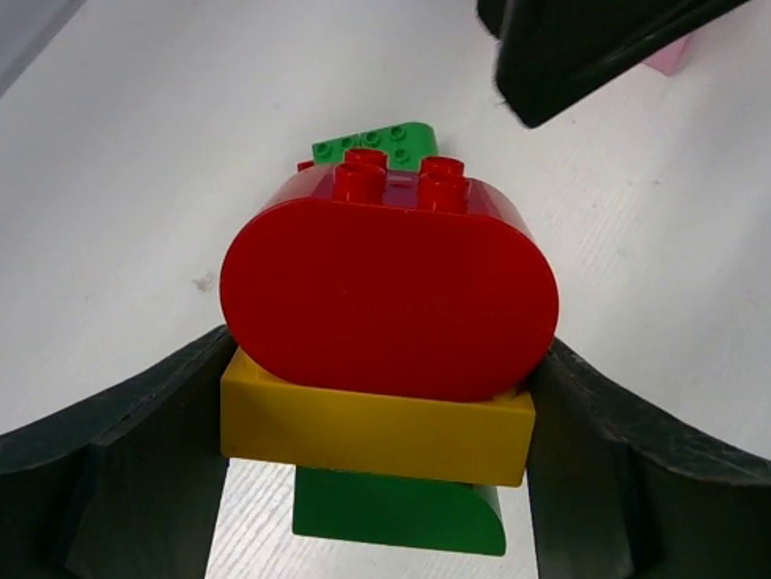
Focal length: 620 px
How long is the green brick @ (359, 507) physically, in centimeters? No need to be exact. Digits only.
4
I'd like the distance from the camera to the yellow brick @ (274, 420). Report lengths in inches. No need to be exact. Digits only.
5
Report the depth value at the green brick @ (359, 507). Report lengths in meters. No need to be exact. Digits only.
0.13
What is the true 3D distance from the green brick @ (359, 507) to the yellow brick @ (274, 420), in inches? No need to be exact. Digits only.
1
